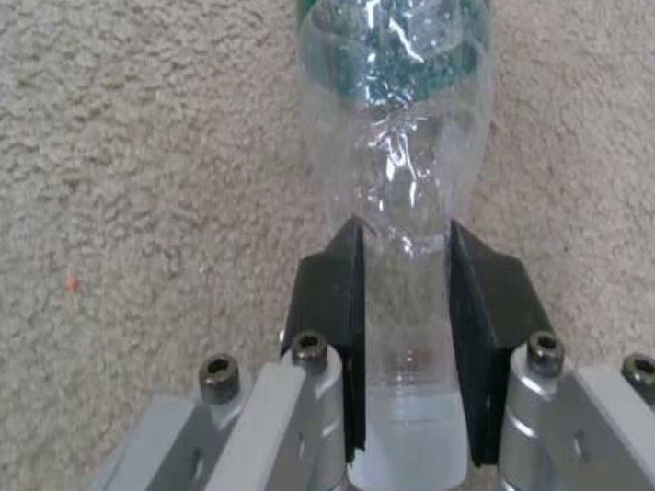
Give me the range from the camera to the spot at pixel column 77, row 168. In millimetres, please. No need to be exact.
About 158 millimeters
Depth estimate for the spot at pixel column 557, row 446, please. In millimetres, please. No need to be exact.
About 76 millimeters
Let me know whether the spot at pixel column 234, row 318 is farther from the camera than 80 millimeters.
Yep
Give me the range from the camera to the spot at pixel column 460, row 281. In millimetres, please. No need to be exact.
About 110 millimeters
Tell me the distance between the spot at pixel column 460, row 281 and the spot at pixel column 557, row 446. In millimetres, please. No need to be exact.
About 40 millimeters
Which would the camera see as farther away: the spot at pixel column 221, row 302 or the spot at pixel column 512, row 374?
The spot at pixel column 221, row 302
